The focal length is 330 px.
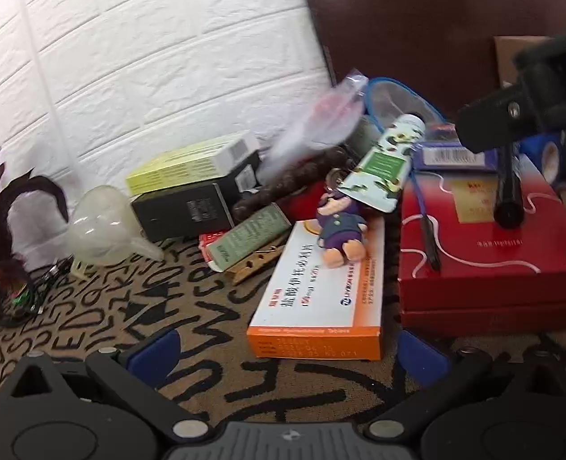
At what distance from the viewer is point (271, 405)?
13.7 centimetres

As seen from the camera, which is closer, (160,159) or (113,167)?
(160,159)

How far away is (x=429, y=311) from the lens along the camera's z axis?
0.136 metres

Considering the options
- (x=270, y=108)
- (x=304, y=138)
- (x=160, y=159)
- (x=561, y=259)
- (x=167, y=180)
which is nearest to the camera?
(x=561, y=259)

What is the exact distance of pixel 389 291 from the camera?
7.00 inches

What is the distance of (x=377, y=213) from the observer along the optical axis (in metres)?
0.210

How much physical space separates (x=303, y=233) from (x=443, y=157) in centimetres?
10.9

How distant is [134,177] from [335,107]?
19.2cm

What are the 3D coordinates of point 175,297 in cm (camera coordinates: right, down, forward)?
(-8.0, 4.9, 23.5)

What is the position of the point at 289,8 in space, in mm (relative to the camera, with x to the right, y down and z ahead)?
(5, -241, 305)

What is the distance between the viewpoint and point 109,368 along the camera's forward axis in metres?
0.078

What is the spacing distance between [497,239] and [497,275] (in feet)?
0.085

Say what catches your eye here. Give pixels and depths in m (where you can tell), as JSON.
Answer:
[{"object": "red box", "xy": [495, 249], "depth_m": 0.130}, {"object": "clear funnel", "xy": [106, 227]}]

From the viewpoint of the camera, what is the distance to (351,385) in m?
0.136

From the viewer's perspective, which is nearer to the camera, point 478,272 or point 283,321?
point 478,272

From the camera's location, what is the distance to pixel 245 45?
0.320 m

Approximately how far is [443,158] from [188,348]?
20.3 cm

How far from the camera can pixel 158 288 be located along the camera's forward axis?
0.837 ft
